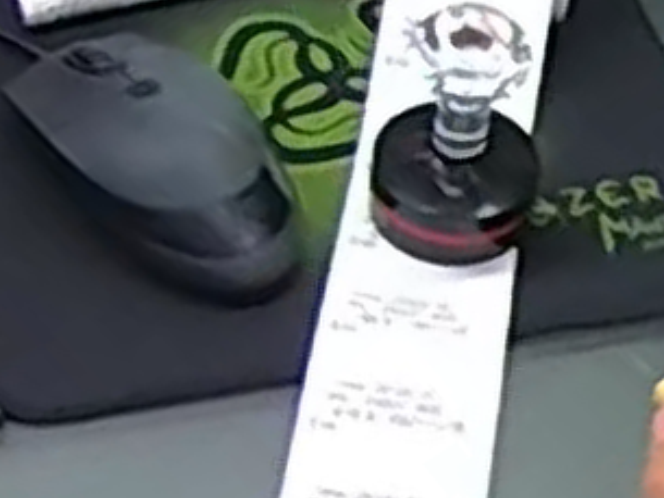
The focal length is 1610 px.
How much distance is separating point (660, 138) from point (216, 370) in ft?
0.597

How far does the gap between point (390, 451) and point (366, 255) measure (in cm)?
8.1

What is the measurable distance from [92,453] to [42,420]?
18 mm

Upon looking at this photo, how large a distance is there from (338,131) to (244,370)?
0.379ft

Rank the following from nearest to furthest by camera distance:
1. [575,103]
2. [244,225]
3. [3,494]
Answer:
[3,494]
[244,225]
[575,103]

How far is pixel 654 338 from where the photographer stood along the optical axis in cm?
50.5

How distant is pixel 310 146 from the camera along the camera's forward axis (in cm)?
55.4

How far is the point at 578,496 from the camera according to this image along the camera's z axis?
47.1 cm

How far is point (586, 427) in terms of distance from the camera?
482 millimetres

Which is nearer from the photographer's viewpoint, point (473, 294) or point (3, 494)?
point (3, 494)

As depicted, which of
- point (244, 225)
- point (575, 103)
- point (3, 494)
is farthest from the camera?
point (575, 103)

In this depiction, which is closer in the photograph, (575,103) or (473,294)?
(473,294)

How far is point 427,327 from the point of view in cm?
49.3

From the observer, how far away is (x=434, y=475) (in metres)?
0.454

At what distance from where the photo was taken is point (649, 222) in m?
0.531

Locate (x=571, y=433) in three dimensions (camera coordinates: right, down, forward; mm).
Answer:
(72, 56, 479)

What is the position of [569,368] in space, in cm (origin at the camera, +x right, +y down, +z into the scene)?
(7.3, 3.7, 49.1)

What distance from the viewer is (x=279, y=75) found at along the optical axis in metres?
0.577

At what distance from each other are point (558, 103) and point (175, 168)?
0.491 ft

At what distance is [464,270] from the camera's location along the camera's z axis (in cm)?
50.8

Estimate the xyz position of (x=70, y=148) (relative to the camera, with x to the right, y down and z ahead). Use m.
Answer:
(-0.081, -0.031, 0.510)

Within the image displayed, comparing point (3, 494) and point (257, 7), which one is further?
point (257, 7)
